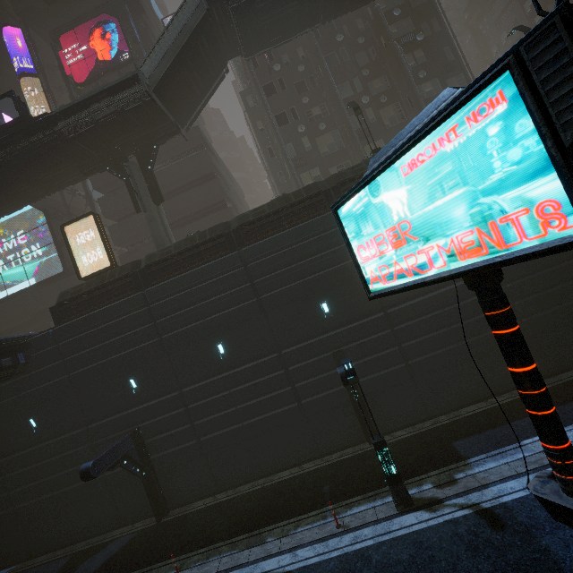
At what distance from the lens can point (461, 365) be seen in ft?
48.2

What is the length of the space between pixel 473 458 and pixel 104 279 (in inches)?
803

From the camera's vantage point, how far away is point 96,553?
48.0 feet

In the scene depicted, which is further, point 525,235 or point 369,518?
point 369,518

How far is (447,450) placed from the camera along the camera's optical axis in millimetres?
12047

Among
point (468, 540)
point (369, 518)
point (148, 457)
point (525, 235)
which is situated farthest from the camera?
point (148, 457)

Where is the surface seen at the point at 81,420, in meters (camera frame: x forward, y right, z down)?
(16.59, -11.85, 7.75)

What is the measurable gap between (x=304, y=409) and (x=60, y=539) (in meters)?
16.3

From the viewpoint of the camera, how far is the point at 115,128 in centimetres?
1898

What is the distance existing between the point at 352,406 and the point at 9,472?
20.3 metres

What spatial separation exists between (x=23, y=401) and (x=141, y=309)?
8.86 meters

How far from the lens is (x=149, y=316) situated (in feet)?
52.9

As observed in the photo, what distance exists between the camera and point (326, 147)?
26859mm

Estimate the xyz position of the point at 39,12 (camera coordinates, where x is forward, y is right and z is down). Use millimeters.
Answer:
(29938, -25774, -28675)

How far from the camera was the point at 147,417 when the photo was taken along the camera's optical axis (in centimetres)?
1600

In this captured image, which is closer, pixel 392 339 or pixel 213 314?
pixel 392 339

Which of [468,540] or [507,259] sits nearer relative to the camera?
[507,259]

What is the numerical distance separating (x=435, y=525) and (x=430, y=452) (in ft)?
11.8

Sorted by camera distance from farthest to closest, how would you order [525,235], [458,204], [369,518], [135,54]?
[135,54], [369,518], [458,204], [525,235]

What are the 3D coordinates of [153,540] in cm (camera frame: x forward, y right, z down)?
(1388, -644, 1230)

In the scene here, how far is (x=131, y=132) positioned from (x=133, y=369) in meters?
15.9

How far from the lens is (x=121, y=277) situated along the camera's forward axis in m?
16.9

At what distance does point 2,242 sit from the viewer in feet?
94.1
